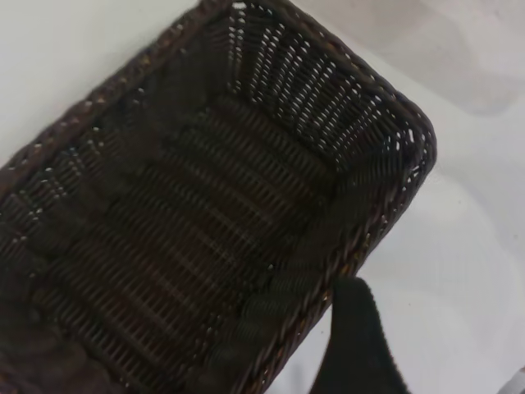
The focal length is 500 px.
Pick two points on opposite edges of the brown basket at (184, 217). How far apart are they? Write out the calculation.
Real span: about 29.3 cm
Edge pixels: (75, 354), (326, 31)
Apparent span = sqrt((326 - 75)^2 + (354 - 31)^2) = 409 px
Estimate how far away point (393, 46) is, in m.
0.520
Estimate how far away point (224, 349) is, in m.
0.356
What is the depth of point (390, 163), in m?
0.365
